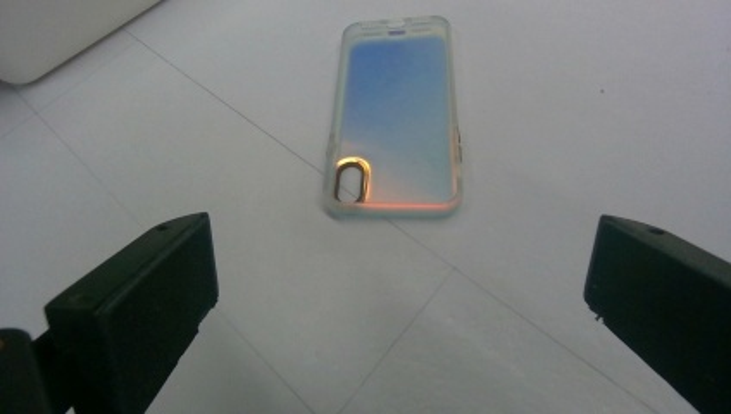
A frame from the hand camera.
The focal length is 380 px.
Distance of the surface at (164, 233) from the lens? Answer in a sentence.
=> Along the camera's viewing axis, the surface at (164, 233) is 8.0cm out.
